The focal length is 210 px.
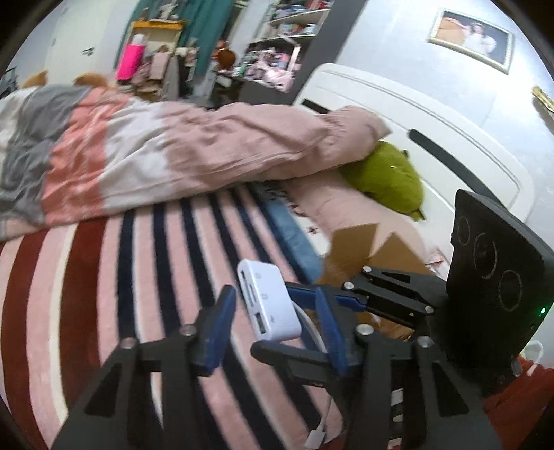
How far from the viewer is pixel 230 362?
0.252 m

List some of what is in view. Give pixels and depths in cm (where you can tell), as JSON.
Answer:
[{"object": "green pillow", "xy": [391, 176], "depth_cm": 61.6}, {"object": "white cable", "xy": [315, 438]}, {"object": "white headboard", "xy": [433, 128], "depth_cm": 60.7}, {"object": "open cardboard box", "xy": [363, 252], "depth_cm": 36.0}, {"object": "white adapter hub", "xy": [268, 303], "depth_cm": 13.3}]

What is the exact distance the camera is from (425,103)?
0.612m

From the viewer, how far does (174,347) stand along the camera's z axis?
0.227 feet

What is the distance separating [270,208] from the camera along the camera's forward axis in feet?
1.884

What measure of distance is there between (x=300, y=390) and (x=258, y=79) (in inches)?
66.81

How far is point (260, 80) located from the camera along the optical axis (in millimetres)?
1231

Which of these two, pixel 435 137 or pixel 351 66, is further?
pixel 351 66

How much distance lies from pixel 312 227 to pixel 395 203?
12.78 inches

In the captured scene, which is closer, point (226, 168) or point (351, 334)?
point (351, 334)

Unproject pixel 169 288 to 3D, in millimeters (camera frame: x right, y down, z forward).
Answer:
(-170, 85, 298)

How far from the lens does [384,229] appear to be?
530mm

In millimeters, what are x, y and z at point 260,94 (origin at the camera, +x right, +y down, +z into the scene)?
(-105, -919, 1180)

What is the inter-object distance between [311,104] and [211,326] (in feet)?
4.606

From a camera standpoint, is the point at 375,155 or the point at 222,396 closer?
the point at 222,396

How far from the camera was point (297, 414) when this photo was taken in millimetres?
218

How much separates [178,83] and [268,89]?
0.800 metres

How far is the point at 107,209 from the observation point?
324 millimetres
